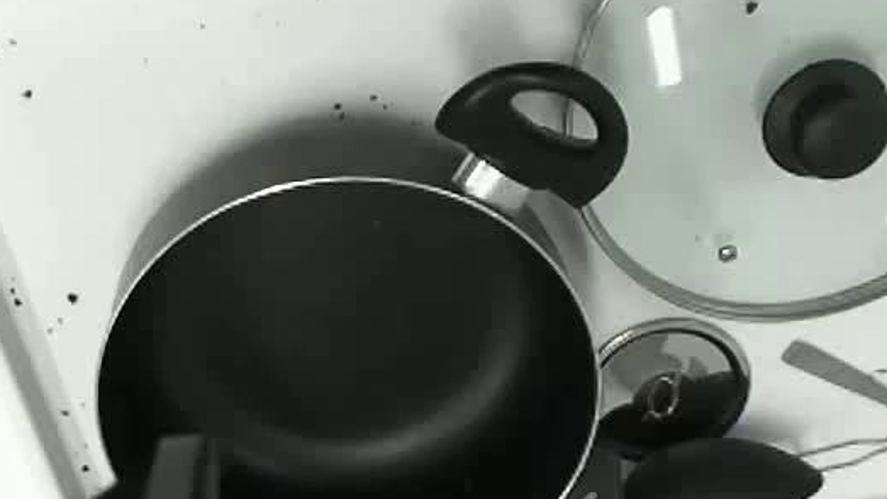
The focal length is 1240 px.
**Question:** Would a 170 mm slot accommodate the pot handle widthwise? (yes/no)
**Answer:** Yes

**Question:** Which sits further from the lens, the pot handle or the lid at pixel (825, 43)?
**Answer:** The more distant is the lid.

